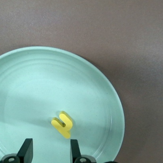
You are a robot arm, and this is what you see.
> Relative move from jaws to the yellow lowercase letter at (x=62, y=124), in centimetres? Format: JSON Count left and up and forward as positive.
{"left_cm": -1.3, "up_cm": 1.7, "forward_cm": 4.6}
